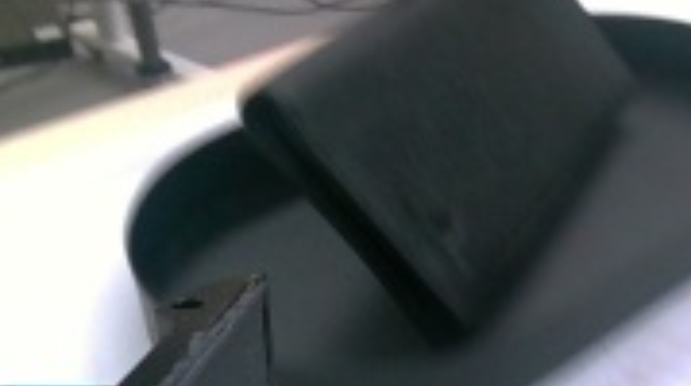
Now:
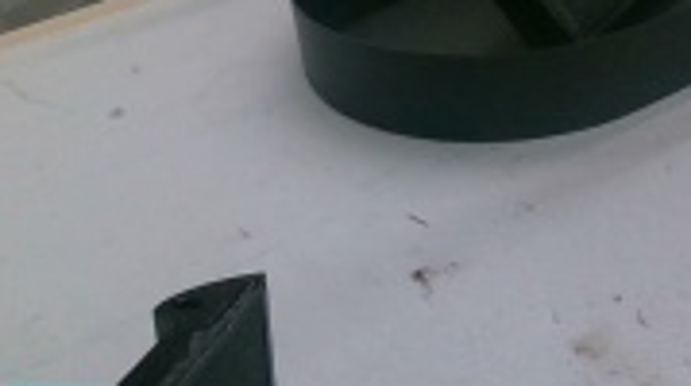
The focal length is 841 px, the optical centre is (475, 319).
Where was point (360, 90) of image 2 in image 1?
hidden
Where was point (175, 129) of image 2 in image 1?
out of view
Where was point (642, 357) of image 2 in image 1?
out of view
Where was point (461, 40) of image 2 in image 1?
[328, 279]
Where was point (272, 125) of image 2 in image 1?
out of view
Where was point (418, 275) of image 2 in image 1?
out of view
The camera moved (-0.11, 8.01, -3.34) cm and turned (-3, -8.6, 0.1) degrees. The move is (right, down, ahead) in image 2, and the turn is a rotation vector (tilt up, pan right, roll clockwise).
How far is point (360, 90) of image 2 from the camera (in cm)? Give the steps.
Match in image 1: hidden, so can't triangulate
Estimated depth: about 27.4 cm
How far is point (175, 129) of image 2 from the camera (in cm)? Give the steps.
Match in image 1: out of view, so can't triangulate
Estimated depth: about 29.6 cm
